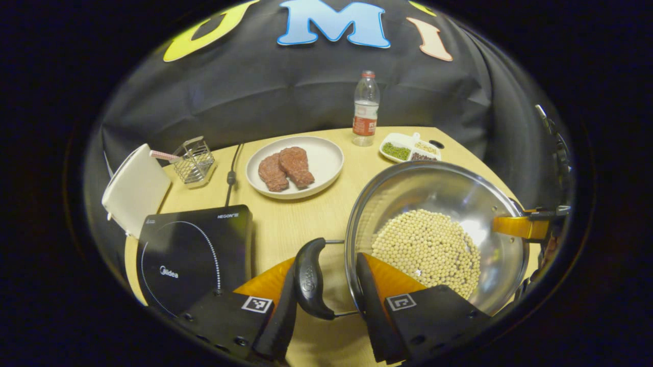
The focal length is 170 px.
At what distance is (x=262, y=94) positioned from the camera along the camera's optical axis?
0.383m

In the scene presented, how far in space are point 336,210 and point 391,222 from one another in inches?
3.90

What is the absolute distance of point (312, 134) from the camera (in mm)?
499

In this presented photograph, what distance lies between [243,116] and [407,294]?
1.846 ft

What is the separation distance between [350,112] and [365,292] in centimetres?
55.2

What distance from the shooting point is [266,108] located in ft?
1.389

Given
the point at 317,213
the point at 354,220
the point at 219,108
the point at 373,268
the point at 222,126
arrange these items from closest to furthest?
the point at 373,268 < the point at 354,220 < the point at 317,213 < the point at 219,108 < the point at 222,126

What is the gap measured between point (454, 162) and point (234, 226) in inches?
21.09

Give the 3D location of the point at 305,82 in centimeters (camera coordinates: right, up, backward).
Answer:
(-6.2, 35.2, -39.1)

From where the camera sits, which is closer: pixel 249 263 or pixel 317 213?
pixel 249 263

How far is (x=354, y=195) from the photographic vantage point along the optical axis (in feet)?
1.001

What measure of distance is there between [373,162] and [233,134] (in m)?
0.445

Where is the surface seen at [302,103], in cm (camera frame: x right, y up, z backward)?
(-7.5, 29.3, -44.7)

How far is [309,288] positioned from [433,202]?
0.757 ft

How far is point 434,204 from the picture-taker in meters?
0.221

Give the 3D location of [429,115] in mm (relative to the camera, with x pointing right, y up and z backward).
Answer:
(421, 324, -507)

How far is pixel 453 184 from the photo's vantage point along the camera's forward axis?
0.201 meters

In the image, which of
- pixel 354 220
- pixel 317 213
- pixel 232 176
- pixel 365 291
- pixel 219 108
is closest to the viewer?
pixel 365 291

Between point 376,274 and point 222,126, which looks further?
point 222,126

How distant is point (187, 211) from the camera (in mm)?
203

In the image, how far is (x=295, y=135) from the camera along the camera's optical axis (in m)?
0.502

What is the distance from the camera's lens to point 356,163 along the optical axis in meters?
0.378

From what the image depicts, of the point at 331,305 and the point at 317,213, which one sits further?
the point at 317,213
